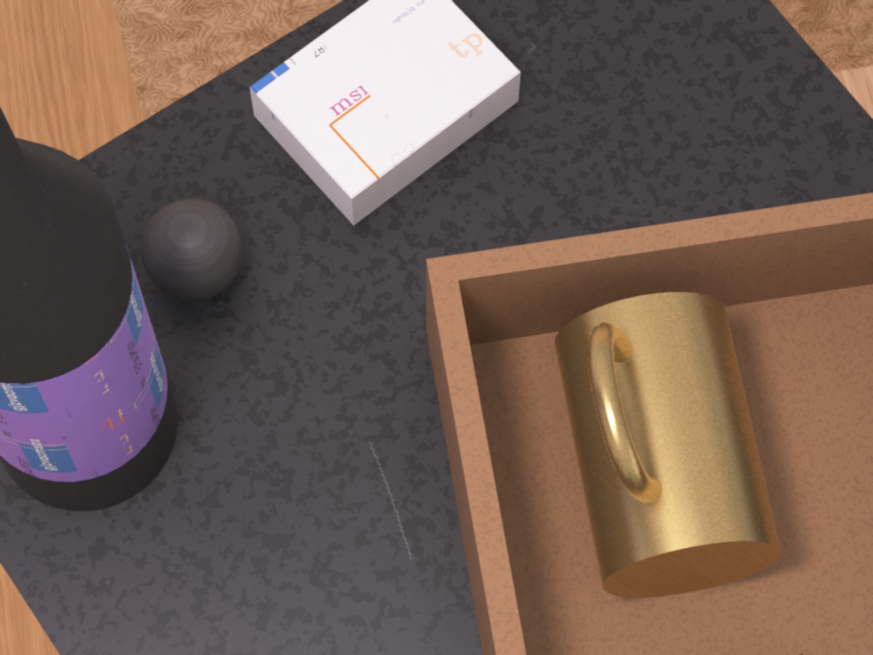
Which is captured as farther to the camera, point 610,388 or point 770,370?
point 770,370

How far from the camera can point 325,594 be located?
88.1 centimetres

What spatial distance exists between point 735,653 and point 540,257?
17.7cm

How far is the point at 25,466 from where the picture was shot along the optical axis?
84.8cm

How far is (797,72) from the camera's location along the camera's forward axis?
0.970 meters

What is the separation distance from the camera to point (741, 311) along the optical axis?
36.38 inches

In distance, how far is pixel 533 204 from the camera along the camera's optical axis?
3.103ft

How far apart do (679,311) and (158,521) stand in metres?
0.230

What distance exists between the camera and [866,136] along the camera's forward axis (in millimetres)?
959

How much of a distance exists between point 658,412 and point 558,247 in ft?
0.254

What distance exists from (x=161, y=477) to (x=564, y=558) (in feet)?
0.556

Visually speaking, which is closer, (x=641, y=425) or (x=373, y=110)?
(x=641, y=425)

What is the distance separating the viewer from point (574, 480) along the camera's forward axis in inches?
35.27

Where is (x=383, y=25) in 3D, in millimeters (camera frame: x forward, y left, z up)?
(946, 23, 131)

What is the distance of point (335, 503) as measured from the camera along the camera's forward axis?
895 millimetres

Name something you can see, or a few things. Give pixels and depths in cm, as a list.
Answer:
- box [384,98]: 93.3 cm

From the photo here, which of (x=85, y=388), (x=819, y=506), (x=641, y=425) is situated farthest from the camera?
(x=819, y=506)

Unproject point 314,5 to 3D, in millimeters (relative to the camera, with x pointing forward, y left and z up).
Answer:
(1377, 77, 204)
